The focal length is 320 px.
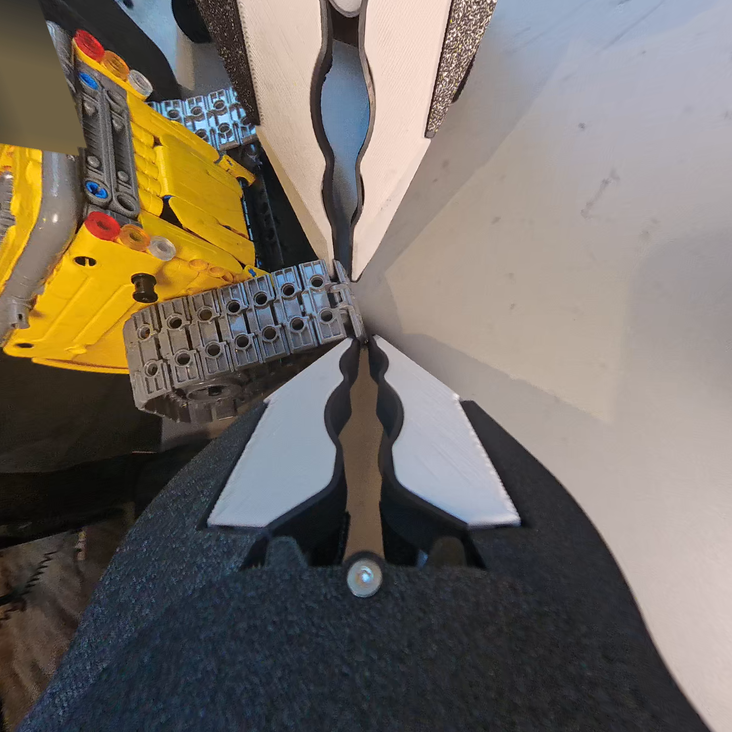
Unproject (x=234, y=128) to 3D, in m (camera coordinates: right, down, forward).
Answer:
(-0.068, -0.124, 0.170)

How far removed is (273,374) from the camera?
149 mm

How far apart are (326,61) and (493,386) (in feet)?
0.429

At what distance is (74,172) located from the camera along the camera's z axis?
0.312ft

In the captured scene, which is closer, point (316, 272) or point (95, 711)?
point (95, 711)

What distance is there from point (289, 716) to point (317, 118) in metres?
0.150

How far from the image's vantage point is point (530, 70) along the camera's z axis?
0.135 metres

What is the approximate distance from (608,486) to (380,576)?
0.328 feet

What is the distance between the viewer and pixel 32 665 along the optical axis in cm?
222.0

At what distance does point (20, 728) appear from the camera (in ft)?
0.132

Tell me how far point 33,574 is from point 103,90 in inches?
137.46

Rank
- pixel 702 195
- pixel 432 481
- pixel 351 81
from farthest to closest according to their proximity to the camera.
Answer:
pixel 351 81 → pixel 702 195 → pixel 432 481

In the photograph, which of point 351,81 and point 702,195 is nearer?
point 702,195

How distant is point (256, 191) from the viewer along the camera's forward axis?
171 millimetres

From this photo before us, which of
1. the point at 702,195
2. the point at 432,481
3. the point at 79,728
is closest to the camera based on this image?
the point at 79,728

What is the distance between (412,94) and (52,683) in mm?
159

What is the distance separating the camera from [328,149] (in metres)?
0.125

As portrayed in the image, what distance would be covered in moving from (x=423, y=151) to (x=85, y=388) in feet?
0.990

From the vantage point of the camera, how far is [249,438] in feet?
0.271

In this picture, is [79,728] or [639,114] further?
[639,114]

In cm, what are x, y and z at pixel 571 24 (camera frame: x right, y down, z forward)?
(8.1, -13.5, 12.9)

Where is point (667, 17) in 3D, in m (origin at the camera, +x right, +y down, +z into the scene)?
(0.104, -0.120, 0.112)

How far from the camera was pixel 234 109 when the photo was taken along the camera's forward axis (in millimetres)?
171
